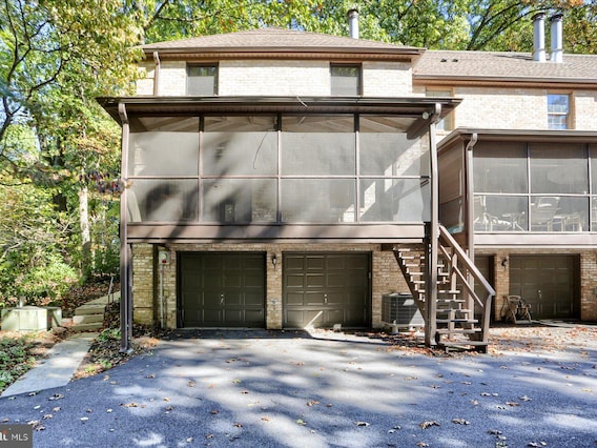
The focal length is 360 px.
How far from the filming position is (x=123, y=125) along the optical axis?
25.8 feet

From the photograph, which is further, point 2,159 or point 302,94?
point 302,94

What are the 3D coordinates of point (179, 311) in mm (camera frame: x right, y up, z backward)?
(-3405, -2505, -10356)

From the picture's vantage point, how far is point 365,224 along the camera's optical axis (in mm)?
7825

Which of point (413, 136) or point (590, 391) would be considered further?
point (413, 136)

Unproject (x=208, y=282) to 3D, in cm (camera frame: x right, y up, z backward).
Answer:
(-261, -169, -1054)

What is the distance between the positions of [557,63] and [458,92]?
4681 mm

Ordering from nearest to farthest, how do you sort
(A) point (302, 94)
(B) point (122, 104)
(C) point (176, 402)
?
(C) point (176, 402) < (B) point (122, 104) < (A) point (302, 94)

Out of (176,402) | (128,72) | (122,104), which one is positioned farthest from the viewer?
(128,72)

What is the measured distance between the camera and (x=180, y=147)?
7.91 metres

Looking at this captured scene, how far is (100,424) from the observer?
15.2 feet

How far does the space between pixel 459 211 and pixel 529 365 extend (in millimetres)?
3807

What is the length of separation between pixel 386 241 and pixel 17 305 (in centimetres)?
1038

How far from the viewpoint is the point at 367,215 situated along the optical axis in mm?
8361

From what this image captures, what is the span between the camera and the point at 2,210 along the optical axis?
34.6 ft

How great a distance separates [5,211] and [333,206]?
9725 millimetres

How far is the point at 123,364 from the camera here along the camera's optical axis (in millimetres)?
7172

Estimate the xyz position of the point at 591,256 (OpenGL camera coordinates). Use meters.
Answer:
(9.30, -1.02, -11.59)

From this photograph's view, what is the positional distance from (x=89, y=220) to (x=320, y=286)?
41.4 feet

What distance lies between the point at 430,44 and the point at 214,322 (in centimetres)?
1838

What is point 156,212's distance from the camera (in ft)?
25.7

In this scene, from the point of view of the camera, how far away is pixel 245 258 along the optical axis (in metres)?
10.6

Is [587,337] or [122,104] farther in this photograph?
[587,337]
